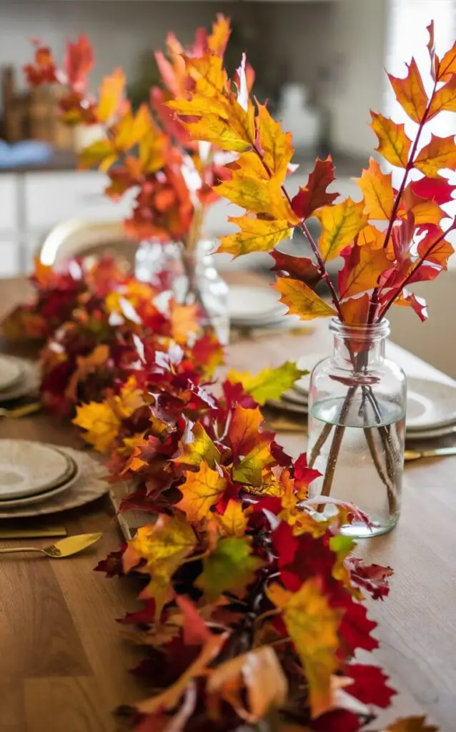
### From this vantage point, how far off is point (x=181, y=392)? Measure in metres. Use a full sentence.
Point (x=181, y=392) sits 1.58 m from the camera.

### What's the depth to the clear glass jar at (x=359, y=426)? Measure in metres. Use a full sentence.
Along the camera's viewing axis, the clear glass jar at (x=359, y=426) is 1.52 m out.

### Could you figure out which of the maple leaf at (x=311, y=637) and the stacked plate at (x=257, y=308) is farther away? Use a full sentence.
Of the maple leaf at (x=311, y=637) and the stacked plate at (x=257, y=308), the more remote from the camera is the stacked plate.

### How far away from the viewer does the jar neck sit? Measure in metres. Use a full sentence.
Seen from the camera, the jar neck lies at a depth of 1.50 m.

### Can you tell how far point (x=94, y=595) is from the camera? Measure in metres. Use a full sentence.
From where the picture was taken, point (x=94, y=595) is about 1.43 m away.

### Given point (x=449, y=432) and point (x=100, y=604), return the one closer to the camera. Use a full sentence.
Point (x=449, y=432) and point (x=100, y=604) differ in depth, and the closer of them is point (x=100, y=604).

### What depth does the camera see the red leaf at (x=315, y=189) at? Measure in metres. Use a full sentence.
The camera sees the red leaf at (x=315, y=189) at a depth of 1.40 m.

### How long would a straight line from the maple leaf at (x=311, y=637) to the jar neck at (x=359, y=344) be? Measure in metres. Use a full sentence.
A straight line from the maple leaf at (x=311, y=637) to the jar neck at (x=359, y=344) would be 0.42 m long.

